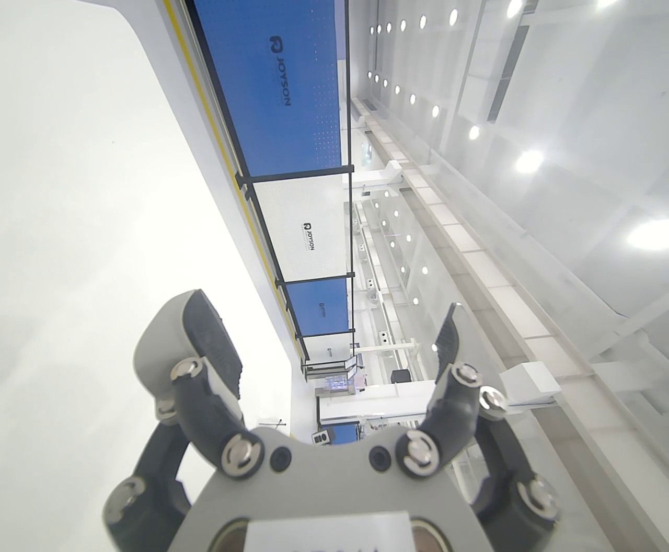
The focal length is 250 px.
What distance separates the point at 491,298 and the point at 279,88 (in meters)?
3.321

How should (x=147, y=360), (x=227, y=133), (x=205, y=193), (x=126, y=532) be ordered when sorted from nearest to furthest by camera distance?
(x=126, y=532), (x=147, y=360), (x=205, y=193), (x=227, y=133)

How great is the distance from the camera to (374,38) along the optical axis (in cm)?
520.4

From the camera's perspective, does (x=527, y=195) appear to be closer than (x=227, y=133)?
No

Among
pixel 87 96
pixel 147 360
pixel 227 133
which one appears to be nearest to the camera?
pixel 147 360

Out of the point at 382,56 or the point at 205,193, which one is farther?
the point at 382,56

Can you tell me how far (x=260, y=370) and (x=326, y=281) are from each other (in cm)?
226.1

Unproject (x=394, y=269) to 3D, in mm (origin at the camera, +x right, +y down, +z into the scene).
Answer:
(1627, -531, 5963)

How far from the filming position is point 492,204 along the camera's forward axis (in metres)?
3.225

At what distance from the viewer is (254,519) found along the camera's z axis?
0.049 meters

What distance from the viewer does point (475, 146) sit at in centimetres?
328.5

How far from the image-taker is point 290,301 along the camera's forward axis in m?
3.098

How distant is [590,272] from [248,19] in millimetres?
3505

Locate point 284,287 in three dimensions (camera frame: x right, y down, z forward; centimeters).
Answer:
(-56.0, -3.9, 290.8)

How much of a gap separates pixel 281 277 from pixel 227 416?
278.0 cm

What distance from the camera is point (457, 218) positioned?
3.926m

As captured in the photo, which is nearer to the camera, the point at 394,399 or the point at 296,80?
the point at 296,80

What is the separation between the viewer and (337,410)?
12.917ft

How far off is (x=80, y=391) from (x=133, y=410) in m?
0.063

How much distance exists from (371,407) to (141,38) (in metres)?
4.366

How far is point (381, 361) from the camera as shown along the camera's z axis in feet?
16.088

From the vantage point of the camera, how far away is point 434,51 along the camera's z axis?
3572 mm

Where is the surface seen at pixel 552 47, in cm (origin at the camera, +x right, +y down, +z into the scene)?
(203.8, -224.8, 200.7)
